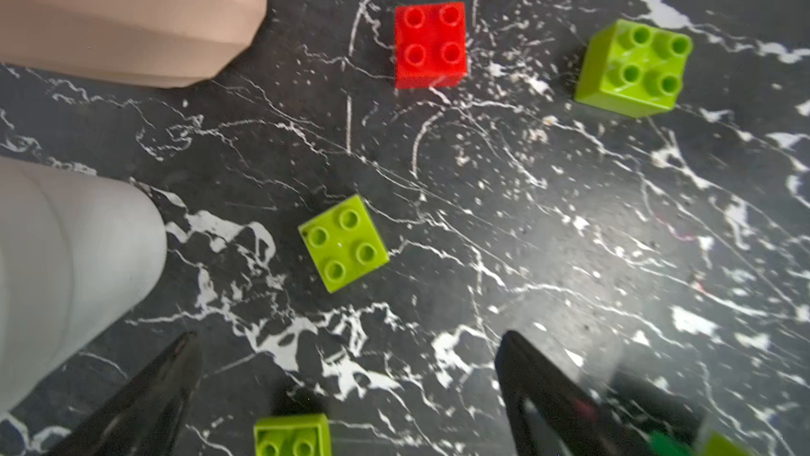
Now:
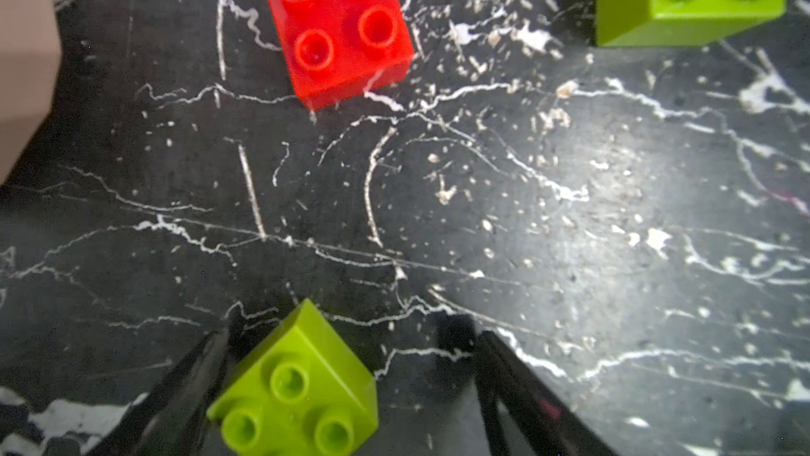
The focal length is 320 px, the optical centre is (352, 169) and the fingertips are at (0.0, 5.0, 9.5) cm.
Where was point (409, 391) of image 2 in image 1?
[409, 267]
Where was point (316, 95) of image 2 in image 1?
[405, 80]
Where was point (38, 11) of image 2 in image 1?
out of view
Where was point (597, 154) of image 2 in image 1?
[557, 163]
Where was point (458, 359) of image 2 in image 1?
[444, 257]
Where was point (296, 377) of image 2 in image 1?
[354, 217]
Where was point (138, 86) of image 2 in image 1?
[299, 44]
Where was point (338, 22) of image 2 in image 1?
[431, 44]
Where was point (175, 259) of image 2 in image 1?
[294, 150]
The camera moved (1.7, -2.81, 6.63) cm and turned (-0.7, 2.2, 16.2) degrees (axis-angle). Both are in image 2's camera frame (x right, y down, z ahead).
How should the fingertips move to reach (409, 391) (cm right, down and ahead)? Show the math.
In image 1: (409, 267)
Lens distortion: small
Without the rotation = (409, 267) rotated by (0.7, -2.2, -16.2) degrees = (421, 244)
Disparity in y = 244 - 391 = -147 px
Pixels from centre = 244 - 169 = 75 px
Depth = (focal length * move down - pixels from centre * move ahead) / disparity = (320 * (-2.81) - 75 * 6.63) / (-147) = (-899.2 - 497.25) / (-147) = -1396.45 / (-147) = 9.5 cm
Right of the camera ≈ 1.7 cm
Down from the camera ≈ 6.2 cm
Offset = (right, down, depth) - fingertips = (1.7, 6.2, 9.5) - (0.0, 5.0, 9.5) = (1.7, 1.2, 0.0) cm
Is that point where the fingertips would close? maybe
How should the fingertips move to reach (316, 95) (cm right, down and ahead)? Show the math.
In image 1: (405, 80)
Lens distortion: small
Without the rotation = (405, 80) rotated by (0.7, -2.2, -16.2) degrees = (365, 67)
Disparity in x = 365 - 316 = 49 px
Pixels from centre = 365 - 352 = 13 px
Depth = (focal length * move right - pixels from centre * move ahead) / disparity = (320 * 1.7 - 13 * 6.63) / 49 = (544 - 86.19) / 49 = 457.81 / 49 = 9.3 cm
Right of the camera ≈ -1.0 cm
Down from the camera ≈ -2.0 cm
Offset = (right, down, depth) - fingertips = (-1.0, -2.0, 9.3) - (0.0, 5.0, 9.5) = (-1.0, -7.0, -0.2) cm
Is that point where the fingertips would close? no
